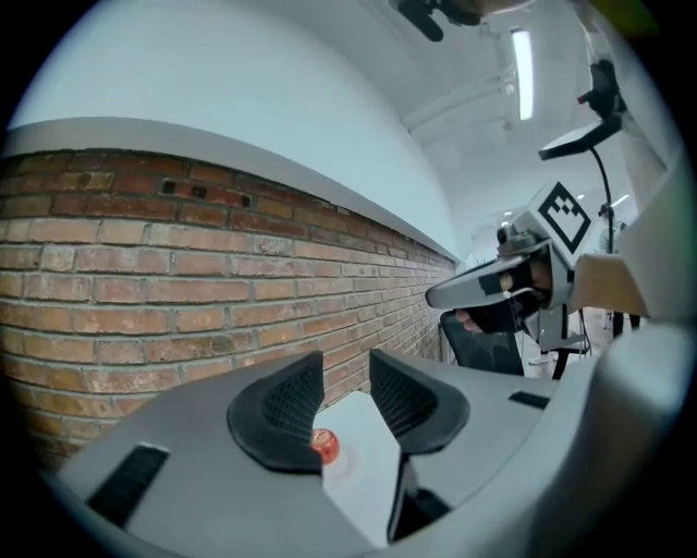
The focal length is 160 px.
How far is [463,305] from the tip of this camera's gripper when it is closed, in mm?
115

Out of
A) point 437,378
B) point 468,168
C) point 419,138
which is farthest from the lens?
point 468,168

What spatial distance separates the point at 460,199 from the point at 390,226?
2891 mm

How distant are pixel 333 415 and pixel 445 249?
1617 mm

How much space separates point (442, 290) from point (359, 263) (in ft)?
1.665

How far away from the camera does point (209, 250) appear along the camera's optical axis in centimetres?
29.1

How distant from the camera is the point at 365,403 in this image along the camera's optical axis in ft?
1.475

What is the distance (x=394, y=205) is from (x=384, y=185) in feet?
0.312

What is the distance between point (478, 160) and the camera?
2229 millimetres

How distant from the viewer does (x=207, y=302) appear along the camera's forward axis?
0.278m

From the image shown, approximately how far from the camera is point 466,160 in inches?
92.95

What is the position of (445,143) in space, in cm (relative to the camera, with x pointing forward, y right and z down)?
(194.5, 154.1, -210.6)

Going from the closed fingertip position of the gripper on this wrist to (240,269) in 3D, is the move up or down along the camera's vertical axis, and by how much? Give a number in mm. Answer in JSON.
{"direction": "up", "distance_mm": 69}

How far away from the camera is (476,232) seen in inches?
110.88

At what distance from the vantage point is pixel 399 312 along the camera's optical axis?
846mm

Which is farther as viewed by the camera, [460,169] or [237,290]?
[460,169]

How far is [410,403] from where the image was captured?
73 millimetres

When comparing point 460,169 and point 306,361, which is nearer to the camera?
point 306,361

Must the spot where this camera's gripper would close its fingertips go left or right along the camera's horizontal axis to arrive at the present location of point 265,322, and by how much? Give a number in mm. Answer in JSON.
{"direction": "left", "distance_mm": 208}

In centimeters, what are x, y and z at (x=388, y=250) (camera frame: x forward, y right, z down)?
(84.9, 21.1, -14.0)

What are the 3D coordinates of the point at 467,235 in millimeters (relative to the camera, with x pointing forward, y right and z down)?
(2629, 2225, -756)

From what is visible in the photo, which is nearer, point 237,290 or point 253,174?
point 237,290

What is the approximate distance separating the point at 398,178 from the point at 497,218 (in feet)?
10.003

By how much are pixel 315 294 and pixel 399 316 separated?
53.7 centimetres

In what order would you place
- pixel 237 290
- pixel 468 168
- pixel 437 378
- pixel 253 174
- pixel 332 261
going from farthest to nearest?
1. pixel 468 168
2. pixel 332 261
3. pixel 253 174
4. pixel 237 290
5. pixel 437 378

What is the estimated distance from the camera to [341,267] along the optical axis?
58.1 cm

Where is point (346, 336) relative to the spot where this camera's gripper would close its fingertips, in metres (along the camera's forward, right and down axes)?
(0.440, -0.013, 0.154)
